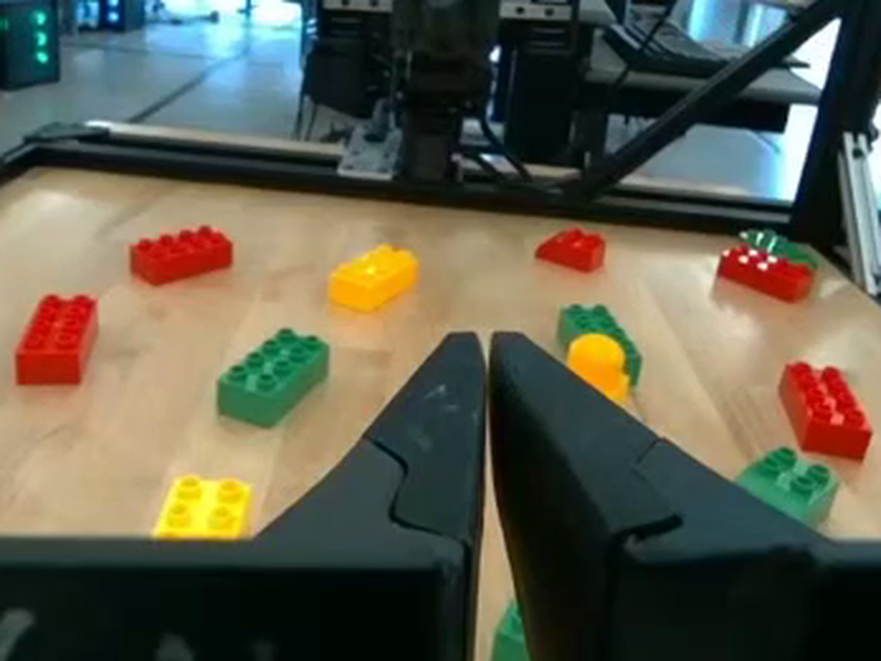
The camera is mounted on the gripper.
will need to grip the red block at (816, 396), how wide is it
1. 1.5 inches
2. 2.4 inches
1. 1.5 inches

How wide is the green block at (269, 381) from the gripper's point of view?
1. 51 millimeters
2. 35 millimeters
2. 35 millimeters

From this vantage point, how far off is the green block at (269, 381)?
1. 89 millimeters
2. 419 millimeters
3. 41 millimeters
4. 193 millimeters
2. 419 millimeters

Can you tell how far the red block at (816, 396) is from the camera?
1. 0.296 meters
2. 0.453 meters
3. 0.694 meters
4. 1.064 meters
2. 0.453 meters

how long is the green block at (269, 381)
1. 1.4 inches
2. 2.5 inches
2. 2.5 inches

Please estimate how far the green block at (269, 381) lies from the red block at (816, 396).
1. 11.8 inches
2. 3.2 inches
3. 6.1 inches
1. 11.8 inches

